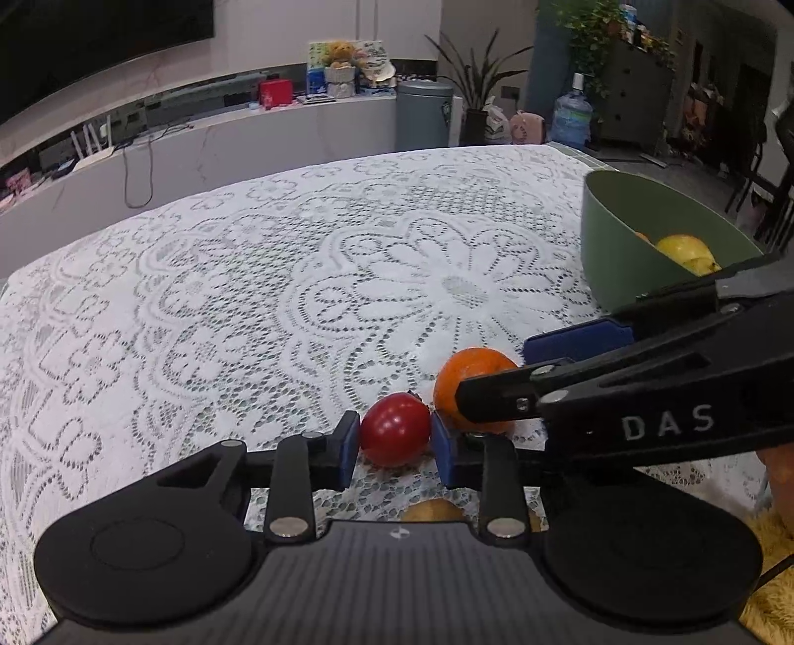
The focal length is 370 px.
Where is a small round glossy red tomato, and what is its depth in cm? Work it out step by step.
Pixel: (395, 428)
Edge pixels: (395, 393), (395, 466)
Size in pixels = 466 - 393 = 73 px
Physical size ≈ 3.1 cm
Distance from the camera = focal length · physical size / size in pixels = 370 · 3.1 / 73 = 15.7 cm
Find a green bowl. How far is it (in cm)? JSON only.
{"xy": [624, 267], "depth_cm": 19.8}
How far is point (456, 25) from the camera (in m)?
1.555
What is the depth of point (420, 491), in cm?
15.8
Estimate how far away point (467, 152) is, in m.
0.521
